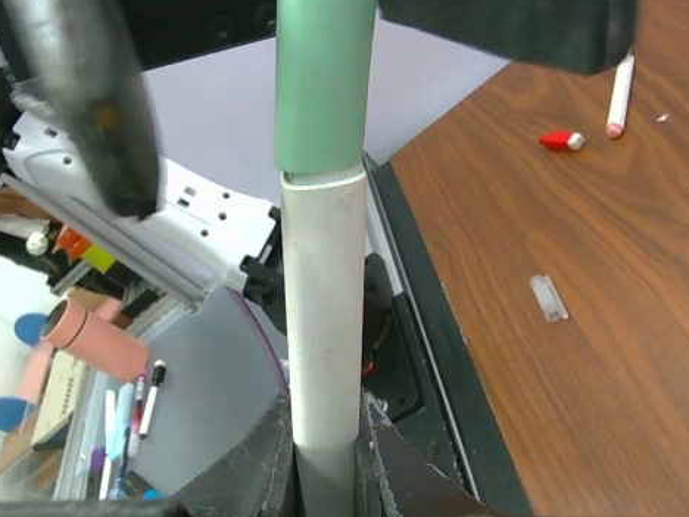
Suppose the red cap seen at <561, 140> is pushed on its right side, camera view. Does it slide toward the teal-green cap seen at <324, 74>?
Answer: yes
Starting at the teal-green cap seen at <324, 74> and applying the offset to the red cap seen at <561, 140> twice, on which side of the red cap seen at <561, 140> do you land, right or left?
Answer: right
